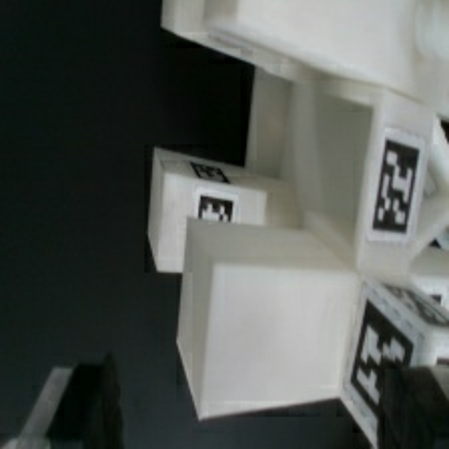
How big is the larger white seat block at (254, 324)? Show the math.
Real span: about 6.8 cm
Endpoints: (179, 317), (350, 334)
Span in the image = sqrt((350 - 179)^2 + (334 - 317)^2) = 172 px
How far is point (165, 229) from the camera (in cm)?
17.0
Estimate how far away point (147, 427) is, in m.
0.246
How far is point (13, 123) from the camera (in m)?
0.208
